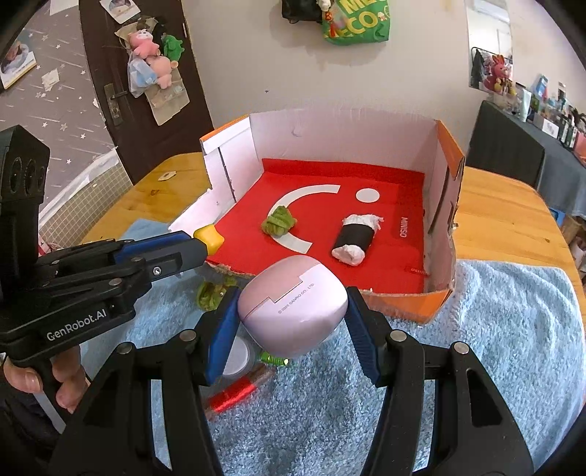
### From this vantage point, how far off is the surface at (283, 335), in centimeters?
9 cm.

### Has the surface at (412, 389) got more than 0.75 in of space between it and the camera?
Yes.

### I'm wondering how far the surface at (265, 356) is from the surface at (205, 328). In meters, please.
0.09 m.

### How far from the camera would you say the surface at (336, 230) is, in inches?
10 in.

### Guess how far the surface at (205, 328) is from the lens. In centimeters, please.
8 cm.

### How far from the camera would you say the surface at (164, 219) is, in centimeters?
35 cm.

